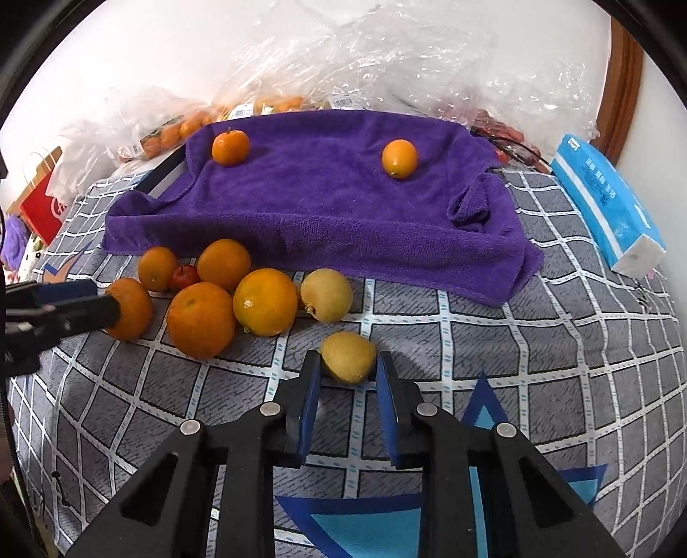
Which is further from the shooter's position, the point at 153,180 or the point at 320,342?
the point at 153,180

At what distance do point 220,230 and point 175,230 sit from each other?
0.042m

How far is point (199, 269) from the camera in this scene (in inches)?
5.42

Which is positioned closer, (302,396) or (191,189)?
(302,396)

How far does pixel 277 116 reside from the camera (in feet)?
0.844

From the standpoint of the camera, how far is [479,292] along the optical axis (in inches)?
5.32

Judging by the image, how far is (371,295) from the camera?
0.146 m

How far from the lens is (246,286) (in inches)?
4.84

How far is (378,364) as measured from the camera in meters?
0.111

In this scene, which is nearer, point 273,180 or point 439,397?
point 439,397

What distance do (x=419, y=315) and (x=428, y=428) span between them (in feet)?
0.252

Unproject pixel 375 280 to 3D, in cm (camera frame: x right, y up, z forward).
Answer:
(1.5, 0.7, 15.1)

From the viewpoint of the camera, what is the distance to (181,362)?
124 millimetres

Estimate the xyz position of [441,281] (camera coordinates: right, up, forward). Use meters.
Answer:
(0.050, 0.006, 0.140)

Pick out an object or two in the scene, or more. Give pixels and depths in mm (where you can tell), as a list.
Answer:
- blue tissue pack (606, 202)
- mandarin (231, 147): 222 mm
- checked grey tablecloth (558, 365): 107 mm
- yellow lemon (349, 356): 111 mm
- purple towel (322, 206): 189 mm
- smaller orange fruit (399, 158): 194 mm

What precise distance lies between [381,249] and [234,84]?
398mm

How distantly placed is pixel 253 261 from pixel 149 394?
0.105 meters

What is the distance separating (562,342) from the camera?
11.4 cm
